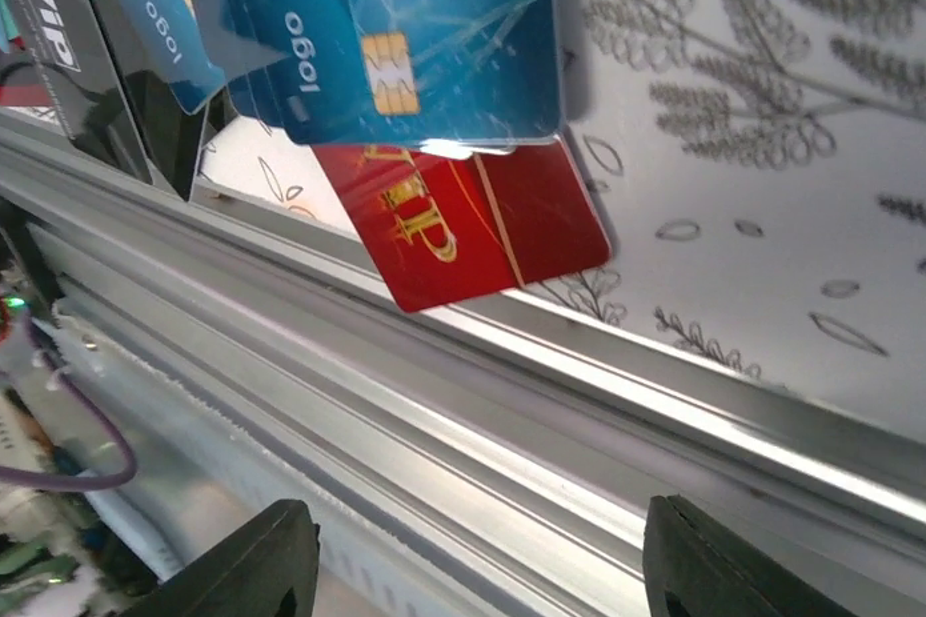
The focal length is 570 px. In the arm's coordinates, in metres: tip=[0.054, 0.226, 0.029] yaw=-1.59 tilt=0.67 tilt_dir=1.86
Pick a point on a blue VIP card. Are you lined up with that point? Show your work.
Blue VIP card: at (404, 71)
Going straight down, the gripper lands at: (569, 431)
Error right in the picture ≈ -0.027 m
Error up in the picture ≈ 0.064 m
Picture right, in the arm's axes = (cos(yaw), sin(yaw)) = (cos(-1.59), sin(-1.59)) = (-0.019, -1.000)
Picture up, in the arm's axes = (-sin(yaw), cos(yaw)) = (1.000, -0.019)
Move = error right × picture right + error up × picture up = -0.027 × (-0.019, -1.000) + 0.064 × (1.000, -0.019) = (0.065, 0.026) m
Goal = tip + move = (0.054, 0.226) + (0.065, 0.026) = (0.119, 0.252) m
Length of the move = √(0.065² + 0.026²) = 0.070 m
Lined up (within 0.02 m)? 0.070 ≥ 0.02, so no
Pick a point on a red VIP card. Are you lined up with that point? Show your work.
Red VIP card: at (478, 225)
Going straight down, the gripper lands at: (569, 431)
Error right in the picture ≈ -0.019 m
Error up in the picture ≈ 0.041 m
Picture right, in the arm's axes = (cos(yaw), sin(yaw)) = (cos(-1.59), sin(-1.59)) = (-0.019, -1.000)
Picture up, in the arm's axes = (-sin(yaw), cos(yaw)) = (1.000, -0.019)
Move = error right × picture right + error up × picture up = -0.019 × (-0.019, -1.000) + 0.041 × (1.000, -0.019) = (0.041, 0.018) m
Goal = tip + move = (0.054, 0.226) + (0.041, 0.018) = (0.095, 0.244) m
Length of the move = √(0.041² + 0.018²) = 0.045 m
Lined up (within 0.02 m)? 0.045 ≥ 0.02, so no
